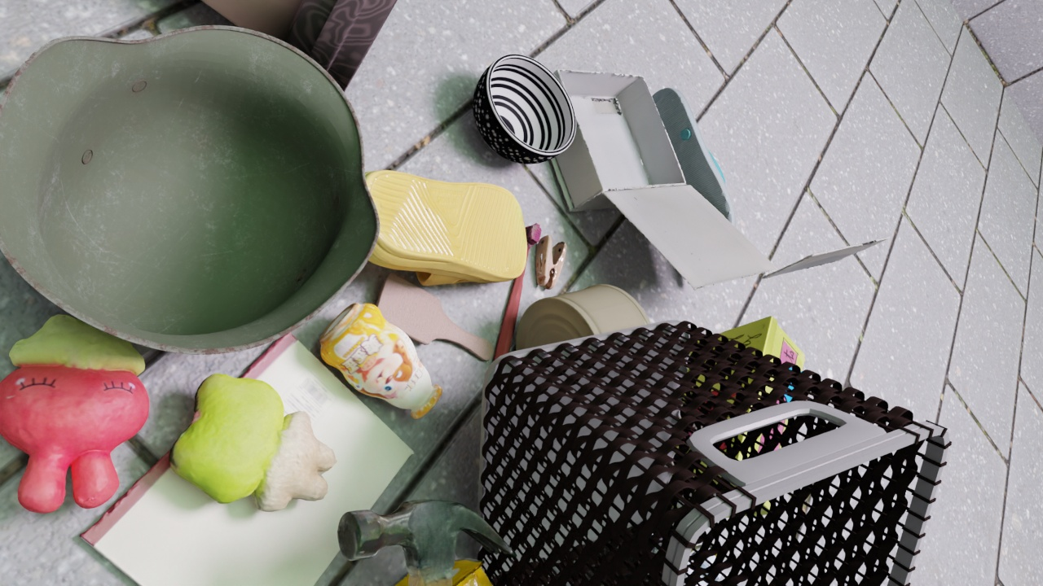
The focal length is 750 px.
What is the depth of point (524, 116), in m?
0.79
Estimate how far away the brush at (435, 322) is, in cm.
71.1
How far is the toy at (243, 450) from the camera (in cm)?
55.2
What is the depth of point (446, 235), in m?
0.66
